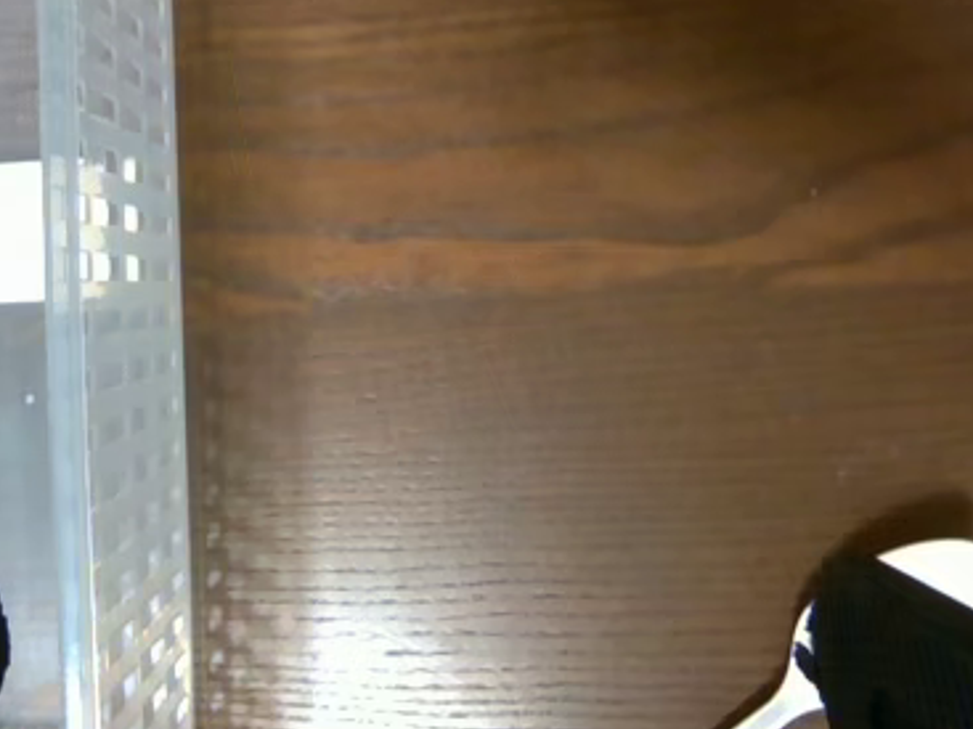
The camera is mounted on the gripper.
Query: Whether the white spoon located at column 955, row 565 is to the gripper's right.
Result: Yes.
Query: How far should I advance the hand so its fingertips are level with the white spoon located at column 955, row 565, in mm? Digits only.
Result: 113
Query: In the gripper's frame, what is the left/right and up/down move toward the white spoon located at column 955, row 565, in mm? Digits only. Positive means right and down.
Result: 155, 90
